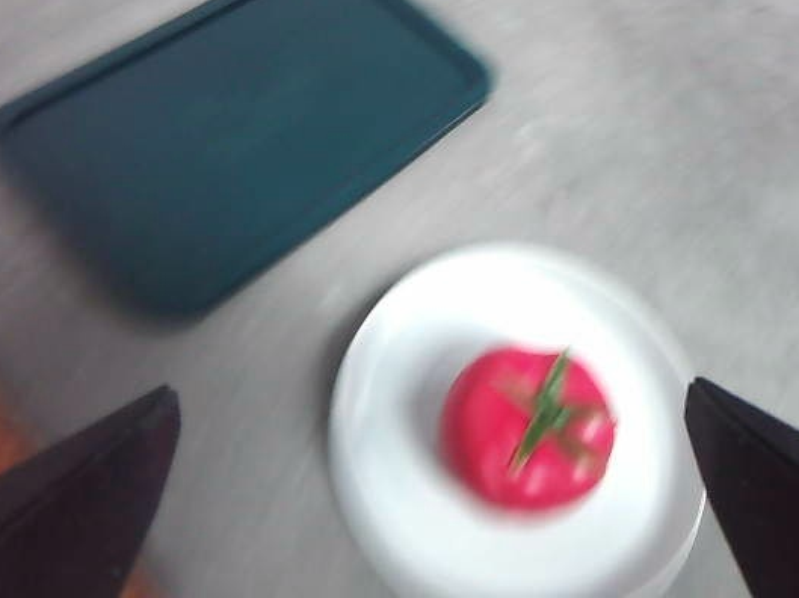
<question>So in this frame, is the tomato near x=526, y=420 off to the right or the left of the gripper?
1: right
2: left</question>
<answer>1: right</answer>
<question>Is the white round plate near x=435, y=544 down or up from the tomato near x=526, y=420 as it appears in the image?
1: down
2: up</question>
<answer>1: down</answer>
